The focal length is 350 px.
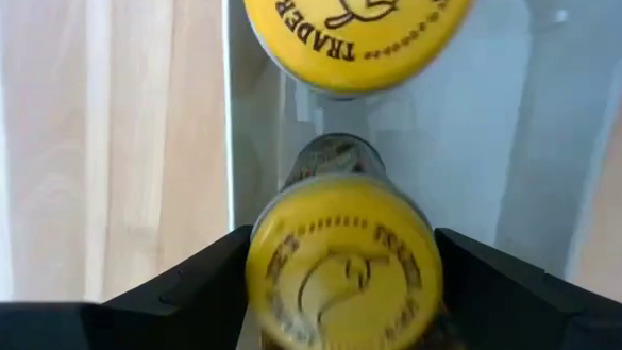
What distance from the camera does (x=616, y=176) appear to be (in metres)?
0.190

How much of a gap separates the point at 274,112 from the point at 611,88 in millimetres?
175

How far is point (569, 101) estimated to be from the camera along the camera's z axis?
0.182 meters

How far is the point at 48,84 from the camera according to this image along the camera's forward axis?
18.7cm

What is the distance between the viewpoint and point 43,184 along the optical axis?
7.80 inches

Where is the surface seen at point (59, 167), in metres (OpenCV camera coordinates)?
(-0.147, -0.004, 0.196)

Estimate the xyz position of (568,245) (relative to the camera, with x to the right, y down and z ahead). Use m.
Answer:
(0.149, 0.041, 0.199)

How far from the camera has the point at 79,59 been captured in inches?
7.22

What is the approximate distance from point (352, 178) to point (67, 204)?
195mm

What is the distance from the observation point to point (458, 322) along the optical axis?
88 millimetres

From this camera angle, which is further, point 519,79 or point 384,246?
point 519,79

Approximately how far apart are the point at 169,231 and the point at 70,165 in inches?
2.68

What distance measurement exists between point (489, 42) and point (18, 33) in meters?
0.246

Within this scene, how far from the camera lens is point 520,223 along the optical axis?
197 millimetres

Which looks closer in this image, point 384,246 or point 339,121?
point 384,246

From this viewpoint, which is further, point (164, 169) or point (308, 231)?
point (164, 169)

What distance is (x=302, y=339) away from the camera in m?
0.083

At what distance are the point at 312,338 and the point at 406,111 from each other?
0.131 m

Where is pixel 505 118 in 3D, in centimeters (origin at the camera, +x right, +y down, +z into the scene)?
(10.2, -2.9, 18.2)

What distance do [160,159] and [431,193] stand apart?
0.153 m

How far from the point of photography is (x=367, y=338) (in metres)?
0.083
